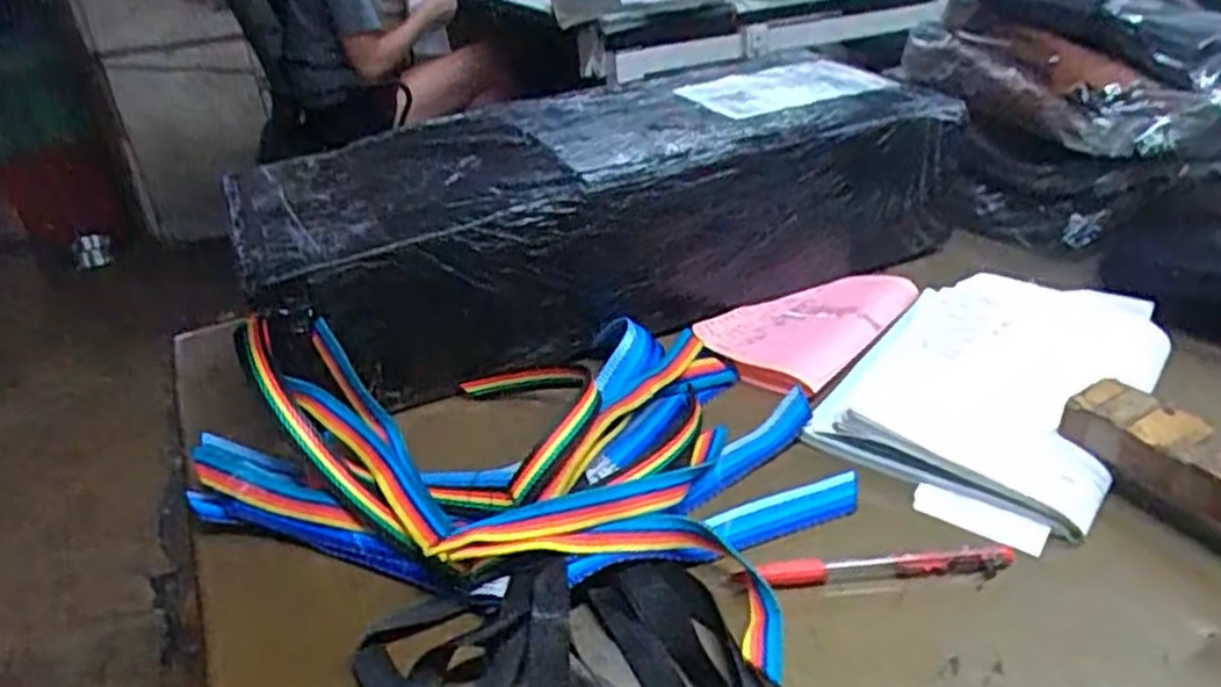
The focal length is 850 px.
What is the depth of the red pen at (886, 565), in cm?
39.9
